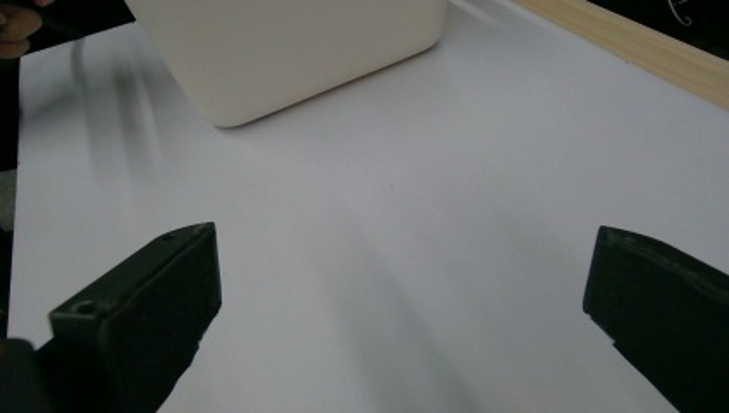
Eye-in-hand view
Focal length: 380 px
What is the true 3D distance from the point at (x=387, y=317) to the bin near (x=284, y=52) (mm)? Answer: 209 millimetres
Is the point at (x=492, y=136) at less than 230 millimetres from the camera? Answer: No
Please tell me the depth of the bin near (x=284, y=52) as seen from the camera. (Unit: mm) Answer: 286 millimetres
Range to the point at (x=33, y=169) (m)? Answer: 0.321 metres
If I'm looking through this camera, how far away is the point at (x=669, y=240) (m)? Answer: 0.219 metres
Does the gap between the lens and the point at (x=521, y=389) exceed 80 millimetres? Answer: Yes
